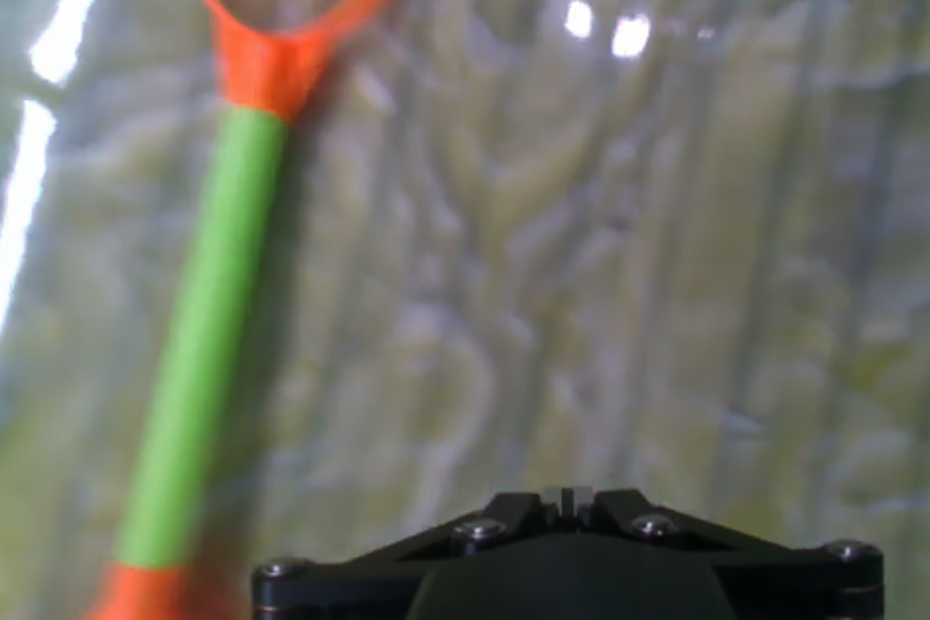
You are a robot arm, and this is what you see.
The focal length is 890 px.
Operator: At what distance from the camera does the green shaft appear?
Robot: ~327 millimetres
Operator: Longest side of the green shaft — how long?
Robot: ~169 millimetres
